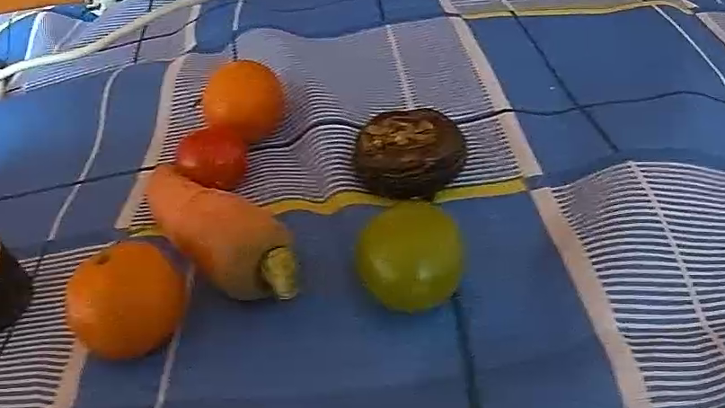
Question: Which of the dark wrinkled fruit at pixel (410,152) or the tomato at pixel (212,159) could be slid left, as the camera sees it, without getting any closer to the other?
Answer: The tomato.

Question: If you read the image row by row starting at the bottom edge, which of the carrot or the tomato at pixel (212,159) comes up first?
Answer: The carrot.

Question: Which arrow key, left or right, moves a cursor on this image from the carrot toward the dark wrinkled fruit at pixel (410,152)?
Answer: Right.

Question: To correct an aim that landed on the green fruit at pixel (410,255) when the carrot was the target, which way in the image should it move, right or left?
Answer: Left.

